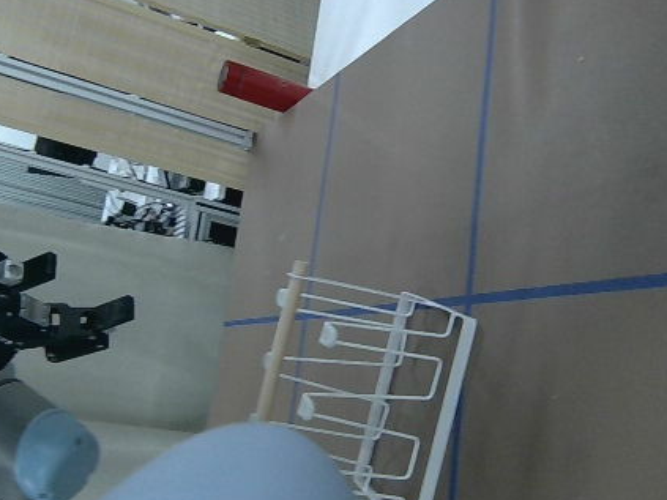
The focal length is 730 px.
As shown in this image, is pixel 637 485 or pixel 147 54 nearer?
pixel 637 485

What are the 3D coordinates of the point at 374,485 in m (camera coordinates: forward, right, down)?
(0.817, 0.046, 0.263)

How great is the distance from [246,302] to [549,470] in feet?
2.715

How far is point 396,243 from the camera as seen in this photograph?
2.928 ft

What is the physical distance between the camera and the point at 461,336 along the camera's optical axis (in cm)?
72.5

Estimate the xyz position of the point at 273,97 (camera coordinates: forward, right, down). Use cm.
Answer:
(137.8, -11.4, -29.1)

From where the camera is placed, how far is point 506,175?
2.373ft

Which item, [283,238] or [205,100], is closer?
[283,238]

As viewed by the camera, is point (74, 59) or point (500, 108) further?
point (74, 59)

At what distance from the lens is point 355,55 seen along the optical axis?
138.2 cm

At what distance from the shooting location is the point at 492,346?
0.689 meters

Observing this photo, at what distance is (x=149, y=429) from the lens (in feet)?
6.172

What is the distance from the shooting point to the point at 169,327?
1.950 metres

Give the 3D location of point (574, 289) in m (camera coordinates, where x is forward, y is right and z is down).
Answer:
(0.611, 0.201, 0.033)

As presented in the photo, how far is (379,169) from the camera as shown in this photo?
0.977 m

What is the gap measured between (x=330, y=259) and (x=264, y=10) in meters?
1.223

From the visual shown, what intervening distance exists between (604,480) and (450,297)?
0.268 metres

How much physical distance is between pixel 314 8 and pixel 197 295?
36.24 inches

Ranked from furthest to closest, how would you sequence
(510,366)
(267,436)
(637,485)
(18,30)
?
(18,30) > (510,366) > (637,485) > (267,436)

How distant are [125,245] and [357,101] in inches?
41.68

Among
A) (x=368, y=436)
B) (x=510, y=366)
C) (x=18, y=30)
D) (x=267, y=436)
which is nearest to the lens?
(x=267, y=436)

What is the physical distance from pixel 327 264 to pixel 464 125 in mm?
338

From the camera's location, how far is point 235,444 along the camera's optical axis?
0.164m
